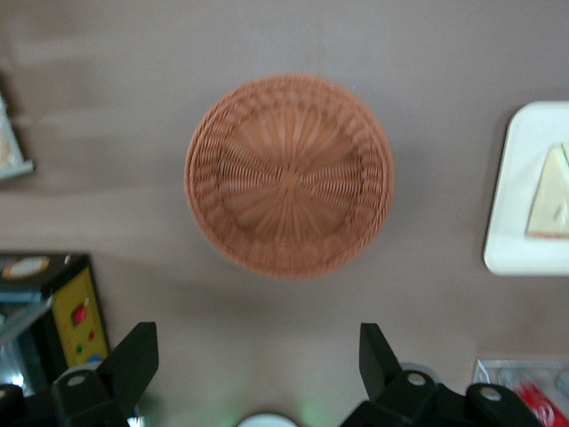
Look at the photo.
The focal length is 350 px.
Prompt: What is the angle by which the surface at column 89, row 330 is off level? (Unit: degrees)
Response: 86

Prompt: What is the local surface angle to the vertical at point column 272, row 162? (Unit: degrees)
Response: 85

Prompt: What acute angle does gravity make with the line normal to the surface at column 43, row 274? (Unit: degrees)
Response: 90

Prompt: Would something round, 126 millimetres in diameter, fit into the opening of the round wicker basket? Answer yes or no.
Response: yes

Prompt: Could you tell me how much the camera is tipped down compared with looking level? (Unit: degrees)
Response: 71

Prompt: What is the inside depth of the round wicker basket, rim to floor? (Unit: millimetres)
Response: 48

